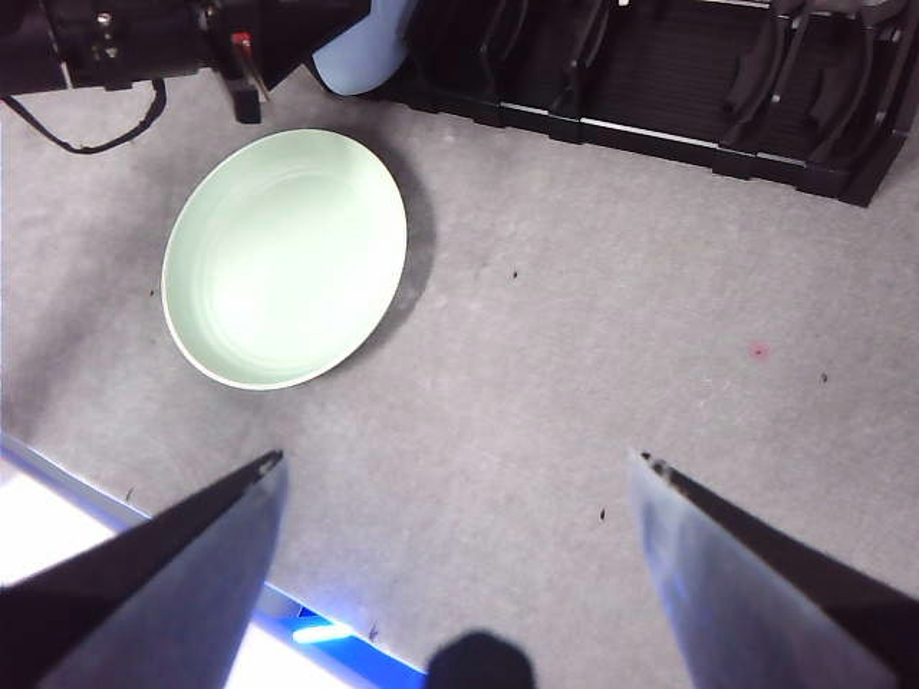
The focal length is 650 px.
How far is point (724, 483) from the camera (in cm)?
37.0
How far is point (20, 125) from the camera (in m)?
0.613
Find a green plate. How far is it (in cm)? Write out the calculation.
Location: (285, 251)
Edges: (187, 357), (380, 163)
Apparent size = sqrt((380 - 187)**2 + (357 - 163)**2) = 274 px
True size ~ 19.8 cm
Depth = focal length * true size / apparent size = 650 * 19.8 / 274 = 47.0 cm
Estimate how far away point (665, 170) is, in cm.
42.4
